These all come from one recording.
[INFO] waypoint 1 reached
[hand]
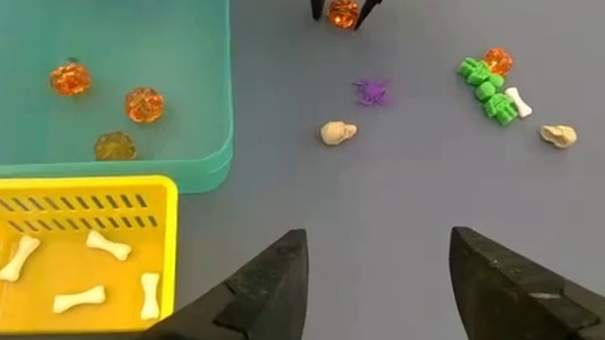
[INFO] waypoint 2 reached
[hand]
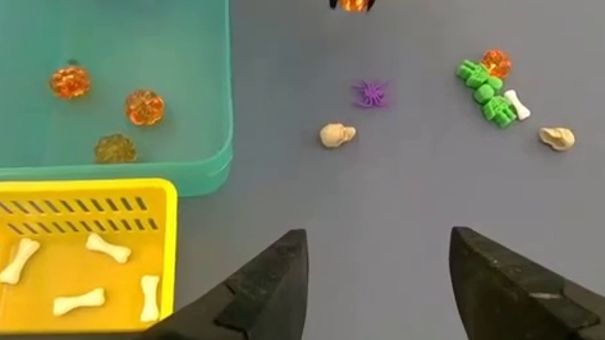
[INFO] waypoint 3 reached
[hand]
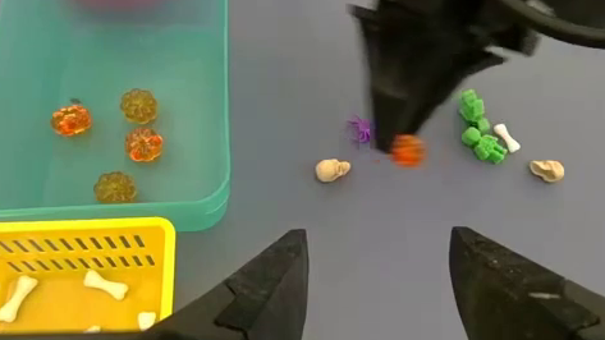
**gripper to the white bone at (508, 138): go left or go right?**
right

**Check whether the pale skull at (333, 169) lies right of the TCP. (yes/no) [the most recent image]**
no

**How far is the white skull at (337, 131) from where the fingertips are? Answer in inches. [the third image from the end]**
~7 inches

